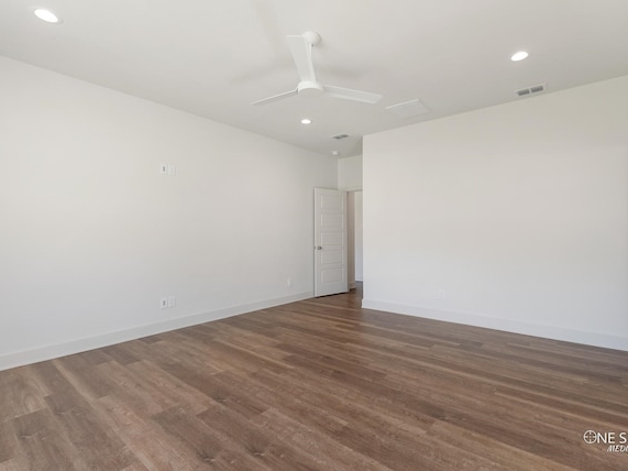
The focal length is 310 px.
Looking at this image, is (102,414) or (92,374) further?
(92,374)

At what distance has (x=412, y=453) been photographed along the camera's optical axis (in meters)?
1.81

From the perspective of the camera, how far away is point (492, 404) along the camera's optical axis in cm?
232

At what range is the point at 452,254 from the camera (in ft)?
14.8

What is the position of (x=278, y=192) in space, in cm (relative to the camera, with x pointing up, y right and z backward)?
(81, -65, -580)

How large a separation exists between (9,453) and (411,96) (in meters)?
4.74

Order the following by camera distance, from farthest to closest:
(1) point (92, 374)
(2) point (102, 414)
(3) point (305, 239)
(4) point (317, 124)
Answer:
(3) point (305, 239)
(4) point (317, 124)
(1) point (92, 374)
(2) point (102, 414)

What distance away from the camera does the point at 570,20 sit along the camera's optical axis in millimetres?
2451

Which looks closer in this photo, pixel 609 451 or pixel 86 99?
pixel 609 451

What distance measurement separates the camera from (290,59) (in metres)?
3.04

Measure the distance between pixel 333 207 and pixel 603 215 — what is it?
14.4ft

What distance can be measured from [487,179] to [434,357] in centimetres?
253

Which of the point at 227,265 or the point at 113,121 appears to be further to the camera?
the point at 227,265

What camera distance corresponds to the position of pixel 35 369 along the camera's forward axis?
3.07 meters

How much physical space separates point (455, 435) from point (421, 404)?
1.23ft

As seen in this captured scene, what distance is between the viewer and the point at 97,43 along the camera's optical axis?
2840 mm

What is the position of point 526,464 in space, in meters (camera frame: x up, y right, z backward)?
(-1.29, 1.19, -1.70)

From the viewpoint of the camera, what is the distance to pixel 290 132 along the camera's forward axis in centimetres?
528

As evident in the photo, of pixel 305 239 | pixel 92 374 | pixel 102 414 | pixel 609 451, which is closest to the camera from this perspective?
pixel 609 451

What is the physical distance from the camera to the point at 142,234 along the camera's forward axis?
403 cm

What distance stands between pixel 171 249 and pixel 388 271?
3.37 meters

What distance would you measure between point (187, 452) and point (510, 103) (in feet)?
16.4

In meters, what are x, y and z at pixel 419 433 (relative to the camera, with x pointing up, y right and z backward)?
(-1.29, 0.69, -2.00)
